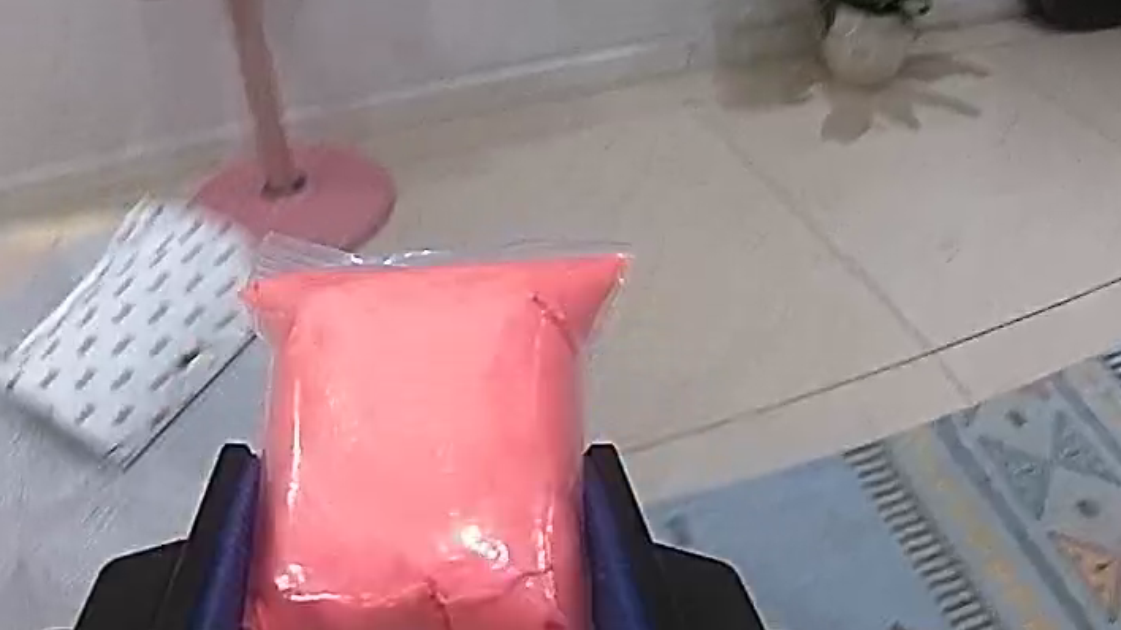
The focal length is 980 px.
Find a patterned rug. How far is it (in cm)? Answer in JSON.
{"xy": [1063, 515], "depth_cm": 56.7}
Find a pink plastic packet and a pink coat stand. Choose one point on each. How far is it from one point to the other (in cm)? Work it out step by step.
Pink plastic packet: pixel (421, 467), depth ≈ 10.9 cm
Pink coat stand: pixel (255, 8), depth ≈ 149.0 cm
Offset across the image ≈ 47.7 cm
Depth offset = 149.0 − 10.9 = 138.1 cm
Distance = √(offset across the image² + depth offset²) = √(47.7² + 138.1²) = 146.1 cm
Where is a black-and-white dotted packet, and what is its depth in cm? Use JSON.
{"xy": [136, 349], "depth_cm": 27.9}
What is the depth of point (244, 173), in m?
1.769
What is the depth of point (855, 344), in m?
1.276
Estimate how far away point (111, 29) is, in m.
1.672
